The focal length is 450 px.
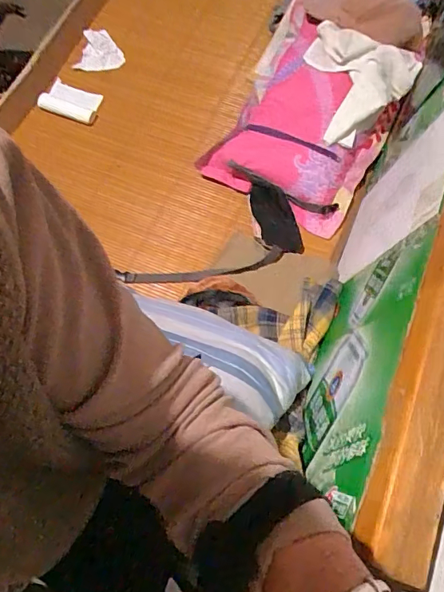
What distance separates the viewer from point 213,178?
3.341 feet

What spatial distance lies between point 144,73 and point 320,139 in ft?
1.721

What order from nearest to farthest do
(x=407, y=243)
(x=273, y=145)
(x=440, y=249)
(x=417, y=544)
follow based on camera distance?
(x=417, y=544), (x=440, y=249), (x=407, y=243), (x=273, y=145)

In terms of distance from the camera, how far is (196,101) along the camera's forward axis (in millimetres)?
1107

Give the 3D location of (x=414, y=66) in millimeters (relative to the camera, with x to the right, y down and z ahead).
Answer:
(416, -497, 978)

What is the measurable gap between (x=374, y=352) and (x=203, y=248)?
1.601 ft

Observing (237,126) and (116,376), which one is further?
(237,126)

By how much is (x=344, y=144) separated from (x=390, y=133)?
0.536 ft

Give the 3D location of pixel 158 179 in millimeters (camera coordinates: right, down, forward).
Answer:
(-145, -267, 1030)

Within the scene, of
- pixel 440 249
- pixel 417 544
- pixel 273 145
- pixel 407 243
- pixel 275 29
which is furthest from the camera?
pixel 275 29

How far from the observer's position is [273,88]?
1032 millimetres

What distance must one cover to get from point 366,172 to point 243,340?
533 mm

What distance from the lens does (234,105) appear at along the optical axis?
1086 millimetres

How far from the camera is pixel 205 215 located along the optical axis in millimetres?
996

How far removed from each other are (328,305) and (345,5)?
66.4cm

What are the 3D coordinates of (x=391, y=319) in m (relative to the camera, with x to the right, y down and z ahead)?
(0.215, 0.030, 0.571)

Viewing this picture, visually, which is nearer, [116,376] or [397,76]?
[116,376]

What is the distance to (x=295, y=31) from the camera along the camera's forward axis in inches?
43.18

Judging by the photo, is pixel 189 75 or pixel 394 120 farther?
pixel 189 75

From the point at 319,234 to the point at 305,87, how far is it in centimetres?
32.8

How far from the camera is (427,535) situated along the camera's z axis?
40.9 cm

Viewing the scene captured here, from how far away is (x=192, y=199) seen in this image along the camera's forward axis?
101.3 centimetres

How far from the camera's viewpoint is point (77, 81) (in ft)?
3.830
